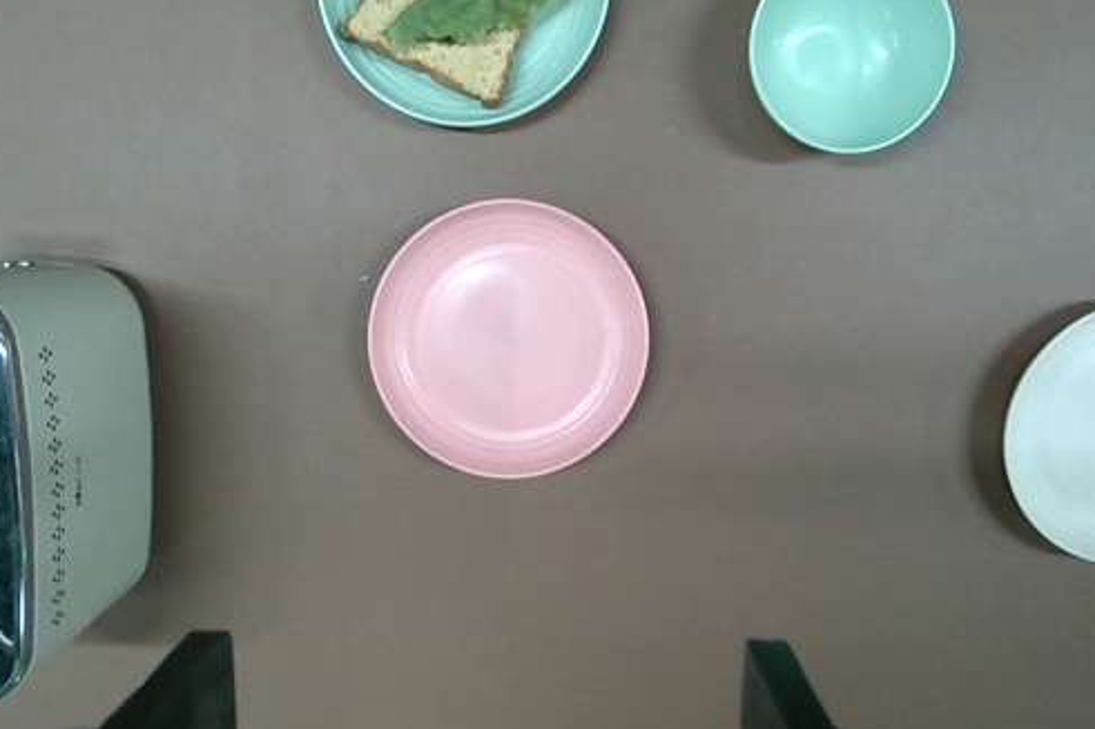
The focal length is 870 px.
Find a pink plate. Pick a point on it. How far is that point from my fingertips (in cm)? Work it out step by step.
Where the fingertips would meet: pixel (490, 686), depth ≈ 16.4 cm
Pink plate: pixel (509, 337), depth ≈ 63.4 cm
Ahead = object depth − fingertip depth = 63.4 − 16.4 = 47.0 cm
Right of the fingertips ≈ -1.5 cm
Down from the fingertips ≈ -7.8 cm
Total distance = √(ahead² + right² + down²) = √(47.0² + (-1.5)² + (-7.8)²) = 47.7 cm
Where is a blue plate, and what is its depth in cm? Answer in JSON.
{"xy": [565, 32], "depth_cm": 59.9}
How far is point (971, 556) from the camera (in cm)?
65.4
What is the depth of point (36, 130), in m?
0.613
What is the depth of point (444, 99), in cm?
60.4
